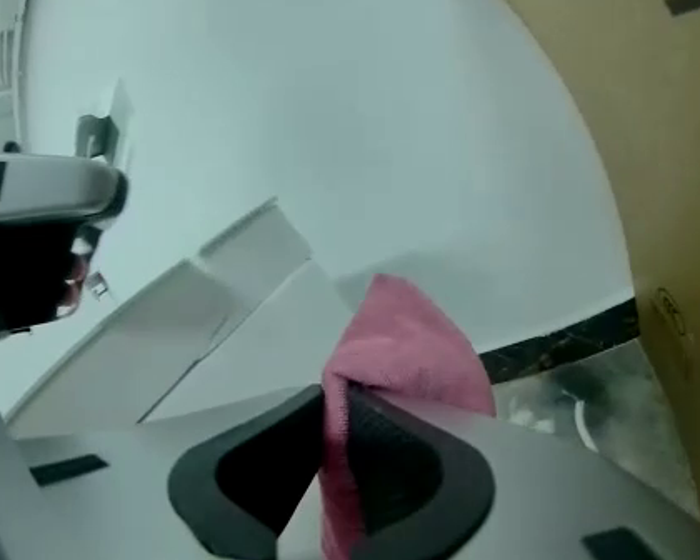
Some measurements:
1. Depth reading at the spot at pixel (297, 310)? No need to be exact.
It's roughly 226 millimeters from the lens.
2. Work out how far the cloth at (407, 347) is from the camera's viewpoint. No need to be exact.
Around 107 millimeters.
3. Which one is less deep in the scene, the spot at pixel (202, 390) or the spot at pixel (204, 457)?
The spot at pixel (204, 457) sits closer.
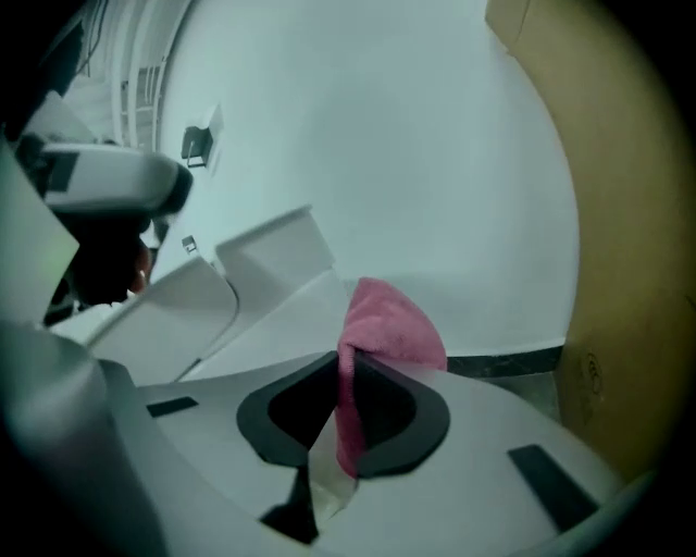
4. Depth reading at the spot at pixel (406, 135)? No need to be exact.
It's roughly 190 millimeters from the lens.
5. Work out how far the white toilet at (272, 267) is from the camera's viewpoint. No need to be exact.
Around 136 millimeters.
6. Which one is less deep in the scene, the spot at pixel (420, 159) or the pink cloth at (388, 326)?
The pink cloth at (388, 326) sits closer.
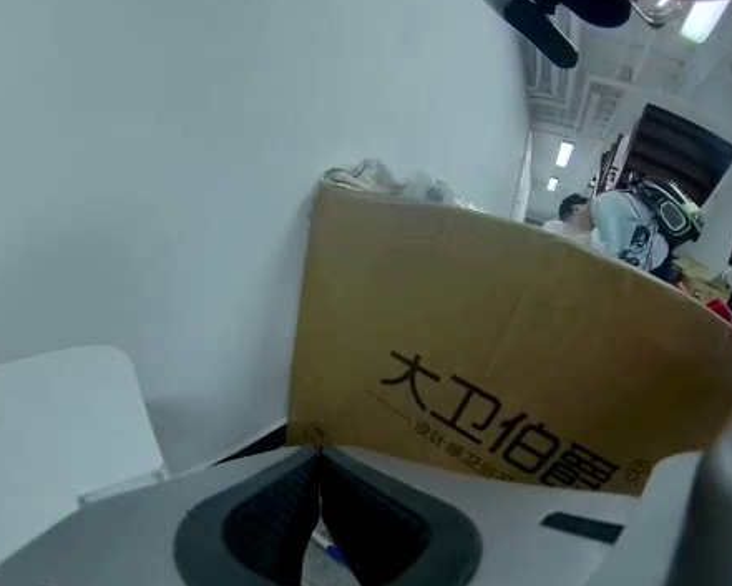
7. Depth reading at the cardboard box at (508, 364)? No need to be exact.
It's roughly 262 millimeters from the lens.
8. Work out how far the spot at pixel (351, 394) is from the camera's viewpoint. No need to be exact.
Around 409 millimeters.
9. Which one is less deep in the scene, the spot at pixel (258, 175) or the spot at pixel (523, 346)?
The spot at pixel (523, 346) sits closer.
